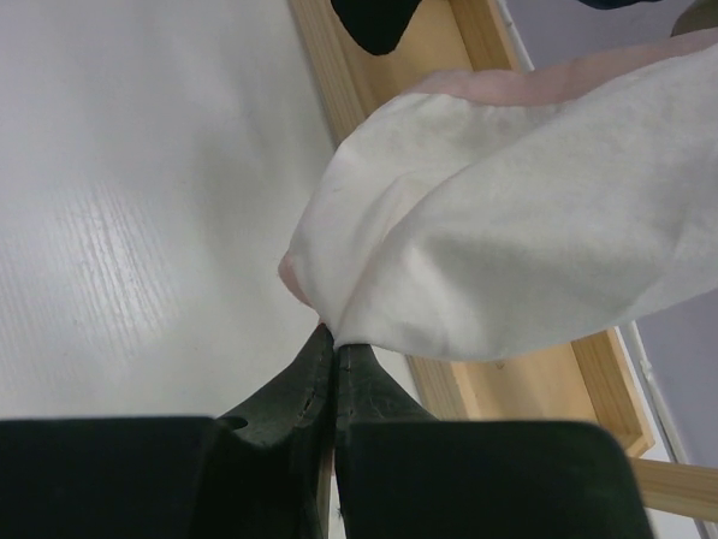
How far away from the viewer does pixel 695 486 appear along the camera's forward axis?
341 mm

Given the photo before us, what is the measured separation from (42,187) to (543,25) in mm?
617

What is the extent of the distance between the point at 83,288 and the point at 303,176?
0.189 metres

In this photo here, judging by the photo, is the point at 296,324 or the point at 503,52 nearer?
the point at 296,324

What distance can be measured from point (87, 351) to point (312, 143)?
24.1 cm

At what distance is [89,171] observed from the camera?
316 mm

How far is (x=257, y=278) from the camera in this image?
1.192 feet

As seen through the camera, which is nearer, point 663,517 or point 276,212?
point 276,212

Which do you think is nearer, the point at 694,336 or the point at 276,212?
the point at 276,212

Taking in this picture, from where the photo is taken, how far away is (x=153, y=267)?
1.065ft

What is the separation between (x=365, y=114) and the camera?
39.0 centimetres

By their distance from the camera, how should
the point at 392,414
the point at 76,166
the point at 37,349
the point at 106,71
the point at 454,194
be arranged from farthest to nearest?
the point at 106,71
the point at 76,166
the point at 37,349
the point at 454,194
the point at 392,414

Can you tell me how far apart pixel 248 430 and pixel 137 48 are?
1.224 ft

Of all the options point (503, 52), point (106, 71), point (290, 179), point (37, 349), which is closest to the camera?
point (37, 349)

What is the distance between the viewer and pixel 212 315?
33.9cm

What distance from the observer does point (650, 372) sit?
637mm

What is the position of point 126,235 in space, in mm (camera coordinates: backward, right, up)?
(-320, -158, 23)

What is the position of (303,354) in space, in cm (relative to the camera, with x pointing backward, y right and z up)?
(-11.3, -1.3, -2.0)

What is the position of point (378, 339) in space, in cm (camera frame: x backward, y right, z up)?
(-13.1, 0.5, -1.9)

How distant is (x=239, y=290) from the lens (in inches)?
13.92

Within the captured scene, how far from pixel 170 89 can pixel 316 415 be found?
0.351 meters

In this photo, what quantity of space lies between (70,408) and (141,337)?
57 millimetres

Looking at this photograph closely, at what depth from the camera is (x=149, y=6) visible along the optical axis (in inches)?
14.39
